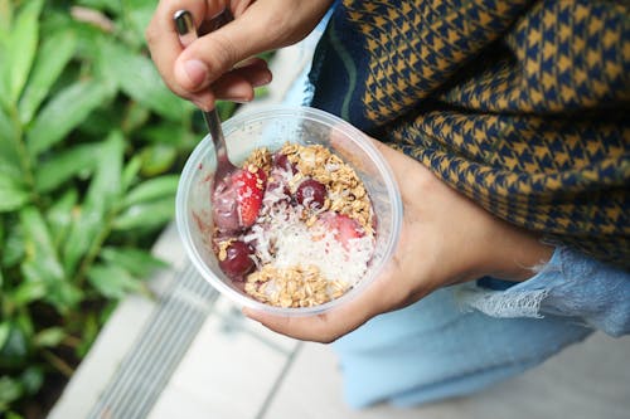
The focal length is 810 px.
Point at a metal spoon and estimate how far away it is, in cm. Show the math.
Pixel: (212, 115)
Endpoints: (187, 10), (224, 178)
Apparent size = sqrt((224 - 187)^2 + (178 - 10)^2) = 172 px
True size: about 9.0 cm
Depth = focal length * true size / apparent size = 810 * 9.0 / 172 = 42.4 cm
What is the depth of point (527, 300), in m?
0.44
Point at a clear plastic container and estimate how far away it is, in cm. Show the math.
Pixel: (275, 137)
Endpoints: (177, 205), (391, 175)
Apparent size = sqrt((391 - 177)^2 + (205 - 175)^2) = 216 px
True size: about 12.0 cm
Depth = focal length * true size / apparent size = 810 * 12.0 / 216 = 45.0 cm
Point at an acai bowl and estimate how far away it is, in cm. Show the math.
Pixel: (290, 213)
Endpoints: (177, 220), (401, 203)
Apparent size = sqrt((401 - 177)^2 + (220 - 203)^2) = 225 px
True size: about 12.2 cm
Depth = focal length * true size / apparent size = 810 * 12.2 / 225 = 43.9 cm
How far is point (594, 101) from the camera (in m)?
0.34
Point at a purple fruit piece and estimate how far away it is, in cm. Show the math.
Pixel: (237, 261)
Endpoints: (232, 278), (243, 242)
Apparent size = sqrt((243 - 232)^2 + (278 - 242)^2) = 38 px
True size: about 2.0 cm
Depth = focal length * true size / apparent size = 810 * 2.0 / 38 = 42.6 cm
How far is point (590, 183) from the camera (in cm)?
35.7
